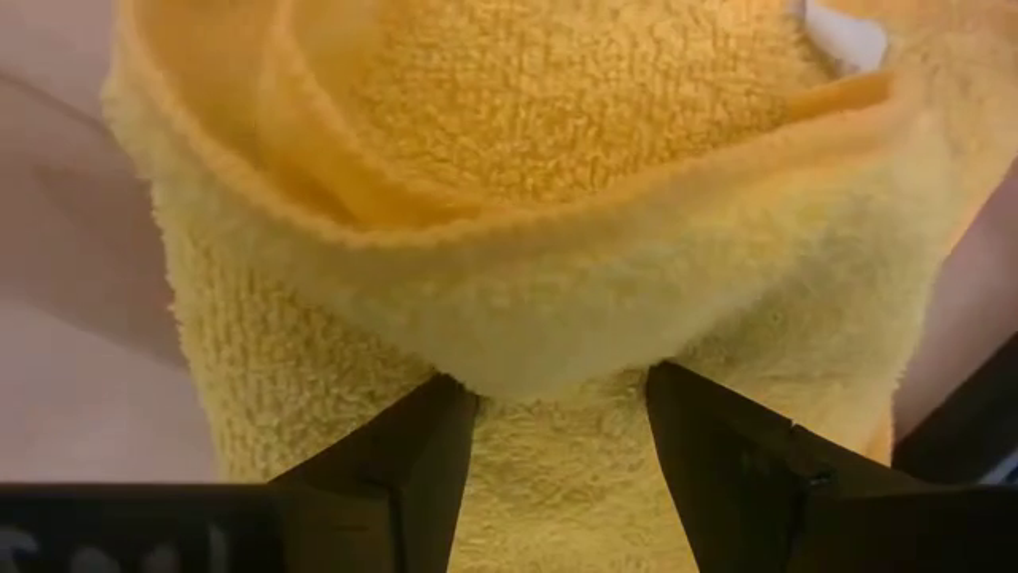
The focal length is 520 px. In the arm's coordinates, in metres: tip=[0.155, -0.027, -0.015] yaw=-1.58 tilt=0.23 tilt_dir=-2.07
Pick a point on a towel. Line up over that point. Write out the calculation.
Towel: at (547, 344)
Going straight down, the gripper lands at: (560, 377)
Offset right in the image ≈ -0.006 m
Offset up in the image ≈ 0.016 m
Image right, in the arm's axes = (cos(yaw), sin(yaw)) = (cos(-1.58), sin(-1.58)) = (-0.009, -1.000)
Image up, in the arm's axes = (-sin(yaw), cos(yaw)) = (1.000, -0.009)
Move = offset right × image right + offset up × image up = -0.006 × (-0.009, -1.000) + 0.016 × (1.000, -0.009) = (0.016, 0.006) m
Goal = tip + move = (0.155, -0.027) + (0.016, 0.006) = (0.171, -0.021) m
Length of the move = √(0.016² + 0.006²) = 0.017 m
Lined up before moving (within 0.02 m)? 0.017 < 0.02, so yes
